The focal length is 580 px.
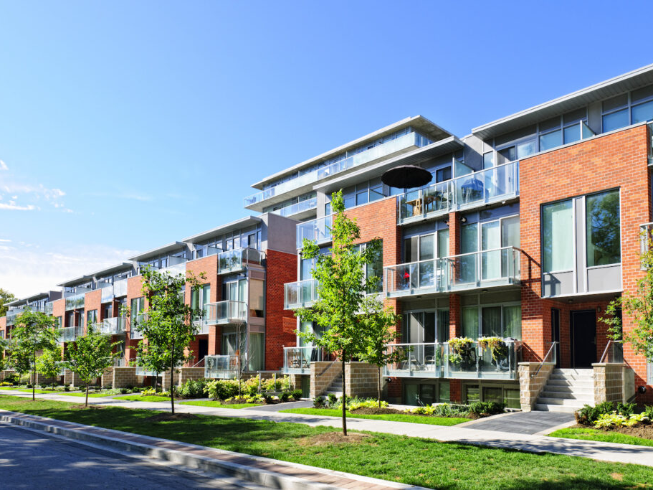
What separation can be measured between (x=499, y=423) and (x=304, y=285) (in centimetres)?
1335

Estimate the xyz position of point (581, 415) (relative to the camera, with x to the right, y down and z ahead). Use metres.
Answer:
(6.22, 4.14, 14.01)

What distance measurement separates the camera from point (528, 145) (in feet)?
70.3

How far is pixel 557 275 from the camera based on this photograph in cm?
1851

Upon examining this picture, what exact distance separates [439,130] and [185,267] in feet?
71.2

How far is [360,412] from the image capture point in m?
18.7

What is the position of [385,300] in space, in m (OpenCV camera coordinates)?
(2.45, 2.32, 24.12)

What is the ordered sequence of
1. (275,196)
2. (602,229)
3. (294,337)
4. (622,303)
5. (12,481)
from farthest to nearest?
(275,196) > (294,337) > (602,229) > (622,303) > (12,481)

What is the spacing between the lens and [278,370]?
32.5 metres

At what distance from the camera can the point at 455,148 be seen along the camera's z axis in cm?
2370

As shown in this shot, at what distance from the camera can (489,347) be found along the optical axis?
18725 mm

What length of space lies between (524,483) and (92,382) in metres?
43.1

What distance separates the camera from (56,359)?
2970 cm

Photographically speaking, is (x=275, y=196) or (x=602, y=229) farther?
(x=275, y=196)

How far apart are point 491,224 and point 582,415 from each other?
8607 millimetres

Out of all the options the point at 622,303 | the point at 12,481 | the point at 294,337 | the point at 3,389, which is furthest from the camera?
the point at 3,389

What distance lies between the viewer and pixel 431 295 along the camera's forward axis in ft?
74.1

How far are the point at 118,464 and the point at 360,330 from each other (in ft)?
19.0

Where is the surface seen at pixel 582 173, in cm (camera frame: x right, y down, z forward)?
(809, -227, 1817)

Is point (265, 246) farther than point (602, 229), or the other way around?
point (265, 246)

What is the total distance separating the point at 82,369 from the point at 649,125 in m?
24.0

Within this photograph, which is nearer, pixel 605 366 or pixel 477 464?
pixel 477 464

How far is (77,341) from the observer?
2639 centimetres
